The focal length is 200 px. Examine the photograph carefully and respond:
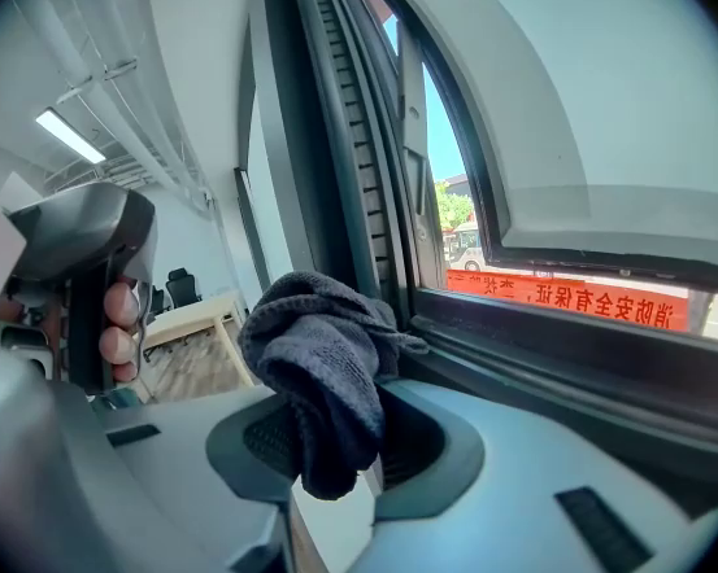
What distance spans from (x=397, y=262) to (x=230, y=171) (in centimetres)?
197.3

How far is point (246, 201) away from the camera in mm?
1654

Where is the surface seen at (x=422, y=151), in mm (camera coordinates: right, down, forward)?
(53, -111, 138)

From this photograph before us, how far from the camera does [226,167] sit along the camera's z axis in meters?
1.29

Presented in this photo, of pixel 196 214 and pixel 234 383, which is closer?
pixel 234 383

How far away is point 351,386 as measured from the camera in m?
0.07

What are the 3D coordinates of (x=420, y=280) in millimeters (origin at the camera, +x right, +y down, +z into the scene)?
(42, -4, 132)

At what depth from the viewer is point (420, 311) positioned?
13.4cm

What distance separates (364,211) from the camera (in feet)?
0.36

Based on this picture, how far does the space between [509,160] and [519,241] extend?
92mm

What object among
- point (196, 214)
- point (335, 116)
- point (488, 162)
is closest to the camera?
point (335, 116)

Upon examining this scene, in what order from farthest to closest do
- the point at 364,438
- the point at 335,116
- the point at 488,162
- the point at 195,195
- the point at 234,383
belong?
the point at 195,195 > the point at 234,383 > the point at 488,162 > the point at 335,116 > the point at 364,438

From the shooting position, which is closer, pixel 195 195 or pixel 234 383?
pixel 234 383

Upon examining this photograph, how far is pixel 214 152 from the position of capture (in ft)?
3.30

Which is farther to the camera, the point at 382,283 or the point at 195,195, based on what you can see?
the point at 195,195

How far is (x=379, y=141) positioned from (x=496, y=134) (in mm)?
168

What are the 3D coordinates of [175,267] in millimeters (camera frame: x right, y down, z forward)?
(-3017, -297, 2505)

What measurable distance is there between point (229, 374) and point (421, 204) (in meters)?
2.16

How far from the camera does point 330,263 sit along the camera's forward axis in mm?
133

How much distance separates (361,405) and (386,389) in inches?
0.53

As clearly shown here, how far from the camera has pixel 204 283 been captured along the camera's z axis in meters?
2.78

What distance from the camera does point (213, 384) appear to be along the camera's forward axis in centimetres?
144.6

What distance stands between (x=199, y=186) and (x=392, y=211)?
3.29m
